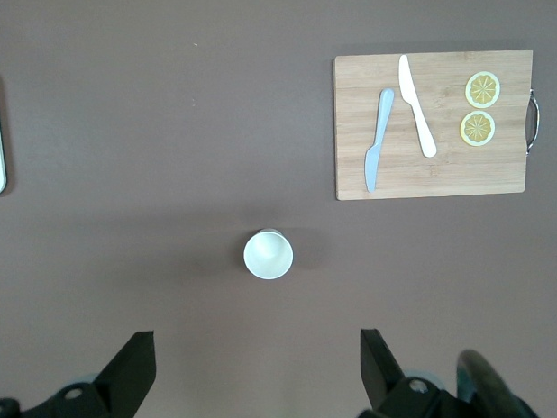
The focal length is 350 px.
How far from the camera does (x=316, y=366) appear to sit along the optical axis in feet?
2.163

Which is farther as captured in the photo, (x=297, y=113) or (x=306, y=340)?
(x=306, y=340)

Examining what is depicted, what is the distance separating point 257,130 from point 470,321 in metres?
0.530

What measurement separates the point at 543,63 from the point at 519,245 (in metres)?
0.320

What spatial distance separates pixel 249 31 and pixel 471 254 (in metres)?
0.556

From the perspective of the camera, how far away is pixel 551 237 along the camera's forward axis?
24.83 inches

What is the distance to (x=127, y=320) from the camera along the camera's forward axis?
64.1 cm

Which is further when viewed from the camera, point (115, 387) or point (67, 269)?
point (67, 269)

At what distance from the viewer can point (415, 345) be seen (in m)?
0.656

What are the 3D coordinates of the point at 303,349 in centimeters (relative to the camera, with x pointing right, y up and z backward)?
(4.7, -26.4, -65.4)

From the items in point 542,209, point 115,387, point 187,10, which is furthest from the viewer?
point 542,209

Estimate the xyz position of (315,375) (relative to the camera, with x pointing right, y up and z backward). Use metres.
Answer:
(0.070, -0.317, -0.662)

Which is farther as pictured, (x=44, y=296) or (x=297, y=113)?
(x=44, y=296)

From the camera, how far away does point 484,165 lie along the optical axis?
0.604 meters

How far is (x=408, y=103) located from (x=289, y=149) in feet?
0.707

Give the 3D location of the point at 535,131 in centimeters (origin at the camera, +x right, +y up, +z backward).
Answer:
(45.1, 13.7, -60.3)

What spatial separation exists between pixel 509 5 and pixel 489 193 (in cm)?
31.5

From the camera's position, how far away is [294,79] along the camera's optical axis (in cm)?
58.7

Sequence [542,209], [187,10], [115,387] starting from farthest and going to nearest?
1. [542,209]
2. [187,10]
3. [115,387]

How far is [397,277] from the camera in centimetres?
63.7

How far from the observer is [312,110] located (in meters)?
0.595

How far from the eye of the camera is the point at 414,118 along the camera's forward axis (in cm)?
59.0

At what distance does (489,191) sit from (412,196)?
14.1 centimetres
